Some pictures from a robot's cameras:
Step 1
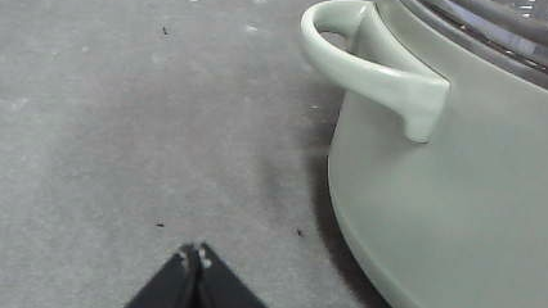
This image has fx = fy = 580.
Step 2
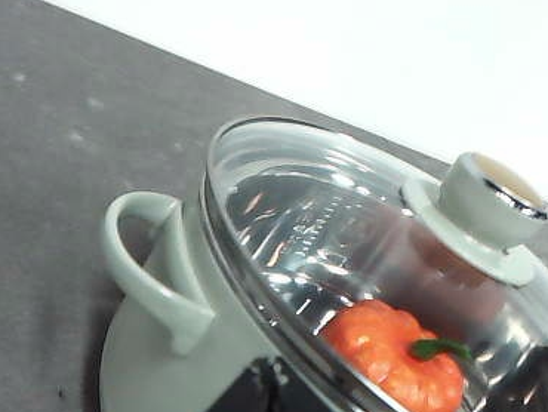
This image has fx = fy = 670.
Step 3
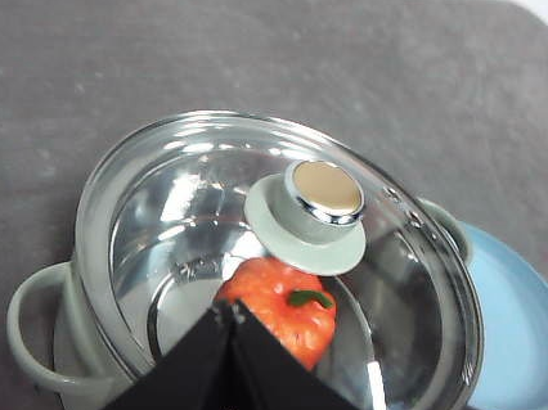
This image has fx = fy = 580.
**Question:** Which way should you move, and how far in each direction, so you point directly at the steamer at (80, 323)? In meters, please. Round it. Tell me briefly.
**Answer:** Approximately 0.07 meters left and 0.09 meters down.

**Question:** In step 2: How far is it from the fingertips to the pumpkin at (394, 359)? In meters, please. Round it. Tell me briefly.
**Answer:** That's about 0.19 meters.

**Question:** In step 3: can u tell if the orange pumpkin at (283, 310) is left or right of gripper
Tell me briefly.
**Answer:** Pretty sure it's right.

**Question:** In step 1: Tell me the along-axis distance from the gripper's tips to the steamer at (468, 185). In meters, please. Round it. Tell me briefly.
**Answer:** About 0.06 meters, forward only.

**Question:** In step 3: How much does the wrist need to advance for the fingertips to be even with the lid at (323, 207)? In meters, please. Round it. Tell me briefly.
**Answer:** 0.15 meters more.

